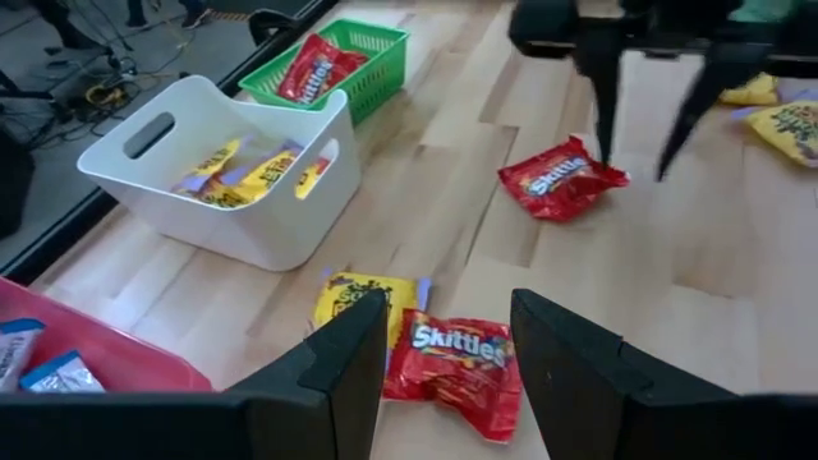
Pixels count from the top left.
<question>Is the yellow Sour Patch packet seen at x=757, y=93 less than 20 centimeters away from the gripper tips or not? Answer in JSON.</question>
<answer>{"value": false}</answer>
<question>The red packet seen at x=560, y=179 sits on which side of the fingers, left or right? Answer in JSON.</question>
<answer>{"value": "right"}</answer>
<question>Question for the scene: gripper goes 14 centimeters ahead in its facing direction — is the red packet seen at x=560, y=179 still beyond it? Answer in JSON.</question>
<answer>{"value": true}</answer>
